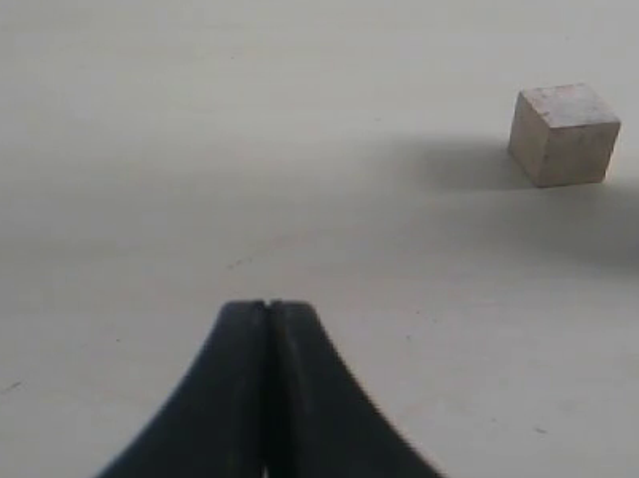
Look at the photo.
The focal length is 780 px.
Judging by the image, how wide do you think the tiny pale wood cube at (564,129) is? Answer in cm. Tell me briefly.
To grasp the tiny pale wood cube at (564,129), the gripper must open about 5.7 cm.

